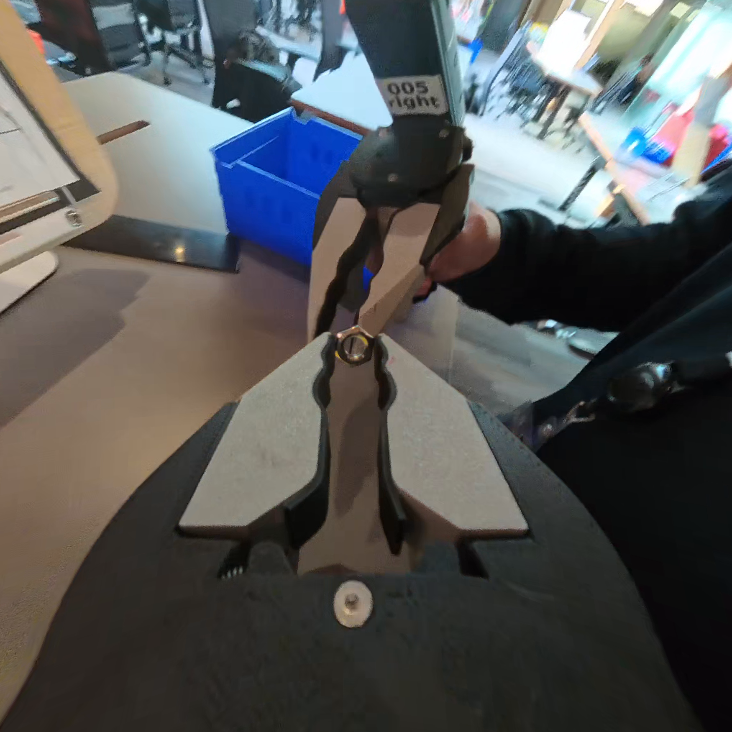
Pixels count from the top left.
- depth to the silver hex nut @ (x=354, y=351) (inches): 5.6
- the surface at (x=418, y=513) distance to camera (inches): 2.7
- the white monitor @ (x=11, y=141) depth value (inches): 9.5
- direct distance the brown table @ (x=129, y=401)–the white monitor @ (x=11, y=141) (inches): 8.2
- estimated depth of the surface at (x=66, y=84) (inches): 22.6
- the silver hex nut @ (x=354, y=351) to the blue bin @ (x=276, y=184) dist (inches): 12.5
- the surface at (x=261, y=68) depth value (inches): 63.1
